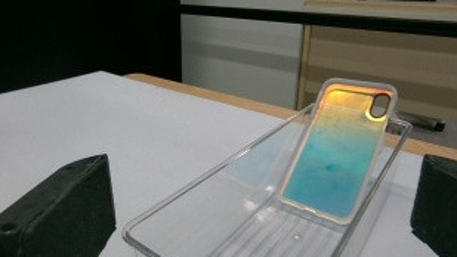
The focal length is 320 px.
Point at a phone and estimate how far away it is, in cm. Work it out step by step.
Position in the image: (324, 186)
Endpoints: (304, 130), (374, 158)
Span in pixels = sqrt((374 - 304)^2 + (158 - 130)^2) = 75 px
Actual span: about 7.1 cm
Depth = focal length * actual span / span in pixels = 320 * 7.1 / 75 = 30.3 cm
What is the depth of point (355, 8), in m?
1.287
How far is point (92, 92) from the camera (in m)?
0.599
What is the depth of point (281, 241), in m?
0.258
